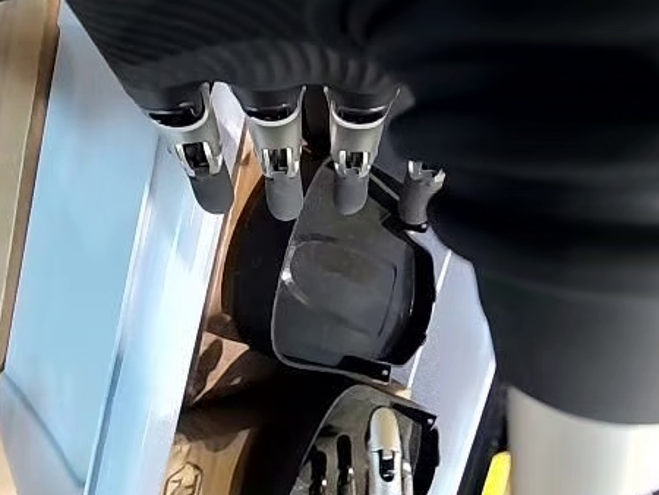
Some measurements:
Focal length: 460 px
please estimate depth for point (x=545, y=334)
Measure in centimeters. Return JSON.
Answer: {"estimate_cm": 6.2}
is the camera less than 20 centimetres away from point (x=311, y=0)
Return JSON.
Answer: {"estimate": true}
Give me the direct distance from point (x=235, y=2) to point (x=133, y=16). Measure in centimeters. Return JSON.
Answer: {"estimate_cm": 2.0}
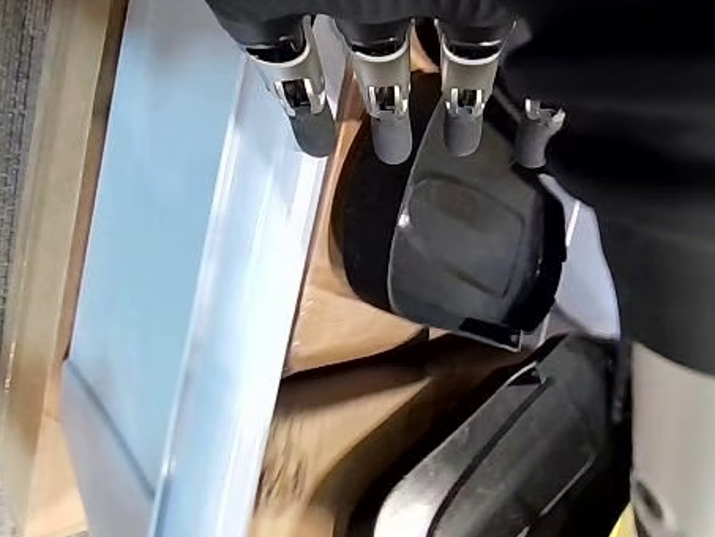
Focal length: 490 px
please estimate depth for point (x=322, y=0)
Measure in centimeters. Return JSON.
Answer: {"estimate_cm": 8.4}
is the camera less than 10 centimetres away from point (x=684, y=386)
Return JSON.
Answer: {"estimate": true}
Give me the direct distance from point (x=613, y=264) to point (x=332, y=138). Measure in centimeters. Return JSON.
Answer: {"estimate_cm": 11.9}
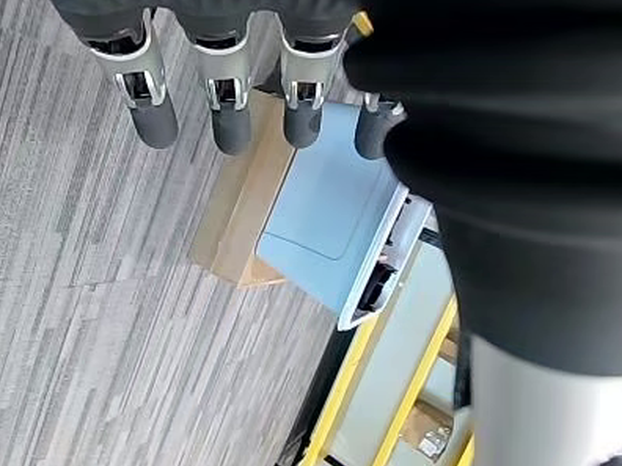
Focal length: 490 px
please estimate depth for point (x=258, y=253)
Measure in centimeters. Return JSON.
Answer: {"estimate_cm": 105.6}
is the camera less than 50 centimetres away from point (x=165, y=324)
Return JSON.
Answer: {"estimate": false}
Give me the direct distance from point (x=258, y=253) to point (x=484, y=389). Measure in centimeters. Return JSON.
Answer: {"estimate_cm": 99.0}
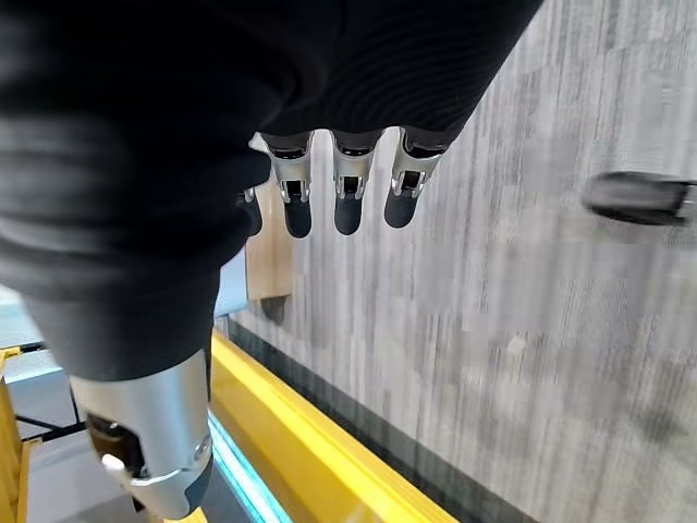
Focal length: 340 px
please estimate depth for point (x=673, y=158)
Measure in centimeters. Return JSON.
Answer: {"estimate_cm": 39.2}
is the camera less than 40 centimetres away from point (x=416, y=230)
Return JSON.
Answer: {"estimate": false}
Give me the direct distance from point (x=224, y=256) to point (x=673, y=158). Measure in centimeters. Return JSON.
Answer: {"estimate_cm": 54.5}
